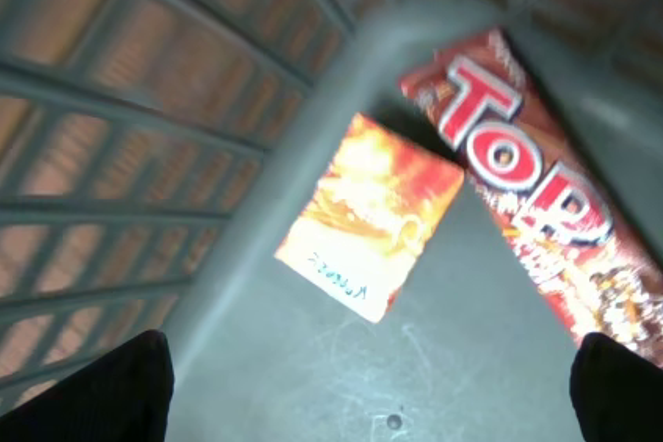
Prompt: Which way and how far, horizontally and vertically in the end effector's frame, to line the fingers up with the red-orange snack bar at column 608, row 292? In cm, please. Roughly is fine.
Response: Right by 10 cm, then down by 6 cm.

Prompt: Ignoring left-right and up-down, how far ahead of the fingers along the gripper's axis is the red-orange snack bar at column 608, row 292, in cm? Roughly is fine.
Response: 9 cm.

